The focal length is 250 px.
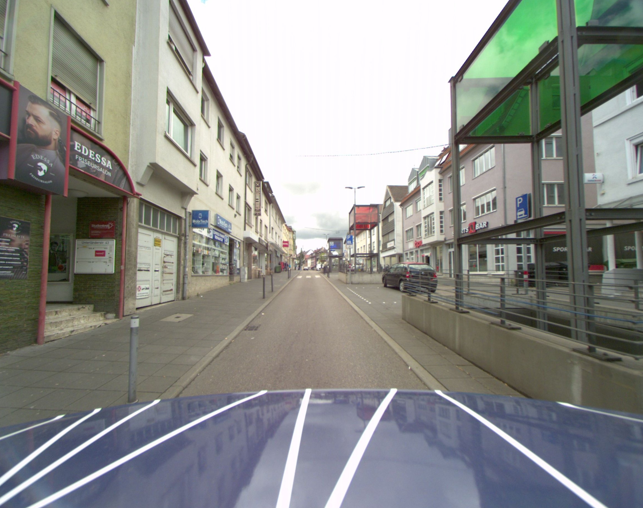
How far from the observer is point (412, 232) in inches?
1247

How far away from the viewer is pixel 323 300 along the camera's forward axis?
34.2ft

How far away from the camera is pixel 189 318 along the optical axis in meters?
6.96

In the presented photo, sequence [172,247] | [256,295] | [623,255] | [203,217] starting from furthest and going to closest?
[623,255], [256,295], [203,217], [172,247]

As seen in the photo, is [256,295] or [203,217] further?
[256,295]

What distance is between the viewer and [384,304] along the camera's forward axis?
9.23 m

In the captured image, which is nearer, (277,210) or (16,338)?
(16,338)

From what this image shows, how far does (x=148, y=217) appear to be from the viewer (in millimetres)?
7351

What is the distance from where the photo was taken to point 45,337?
437cm

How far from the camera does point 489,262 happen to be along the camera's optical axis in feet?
59.4

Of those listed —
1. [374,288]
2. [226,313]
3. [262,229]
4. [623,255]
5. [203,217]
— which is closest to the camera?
[226,313]

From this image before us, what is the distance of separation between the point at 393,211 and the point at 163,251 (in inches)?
1393

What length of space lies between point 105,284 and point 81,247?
3.47 feet

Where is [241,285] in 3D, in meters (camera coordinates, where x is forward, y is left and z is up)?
(15.60, 5.04, -2.01)

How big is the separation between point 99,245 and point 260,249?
17742mm

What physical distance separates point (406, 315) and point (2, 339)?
7301 mm

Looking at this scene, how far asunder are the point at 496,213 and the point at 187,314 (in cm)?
1917

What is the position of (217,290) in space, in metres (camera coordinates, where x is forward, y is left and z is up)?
(12.52, 5.31, -1.85)

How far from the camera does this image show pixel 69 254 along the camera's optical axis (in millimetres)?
5958

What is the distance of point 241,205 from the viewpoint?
56.7 feet

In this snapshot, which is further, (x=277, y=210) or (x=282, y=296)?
(x=277, y=210)

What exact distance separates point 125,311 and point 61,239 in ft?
7.34

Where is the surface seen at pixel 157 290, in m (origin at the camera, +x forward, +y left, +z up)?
(7.68, 5.20, -1.17)
